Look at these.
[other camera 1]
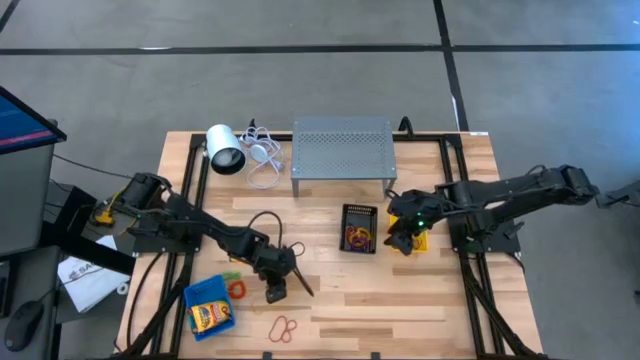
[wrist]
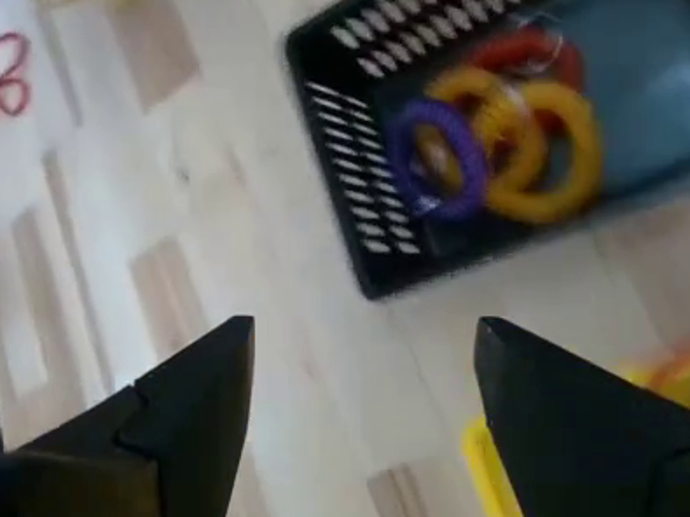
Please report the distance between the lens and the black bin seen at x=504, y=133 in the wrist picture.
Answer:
Around 8.4 inches.
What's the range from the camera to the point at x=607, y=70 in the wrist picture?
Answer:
About 8.7 inches.
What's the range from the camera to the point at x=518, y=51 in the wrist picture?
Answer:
Roughly 8.9 inches from the viewpoint.
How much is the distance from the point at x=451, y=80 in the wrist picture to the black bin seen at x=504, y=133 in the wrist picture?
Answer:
~1.3 inches
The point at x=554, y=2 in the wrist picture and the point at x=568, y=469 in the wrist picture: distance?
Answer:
Estimated: 8.2 inches.
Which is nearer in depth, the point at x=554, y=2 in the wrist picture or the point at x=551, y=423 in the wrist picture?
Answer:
The point at x=551, y=423 in the wrist picture is the nearer one.
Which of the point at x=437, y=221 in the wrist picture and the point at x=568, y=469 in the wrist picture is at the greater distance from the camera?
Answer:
It would be the point at x=437, y=221 in the wrist picture.
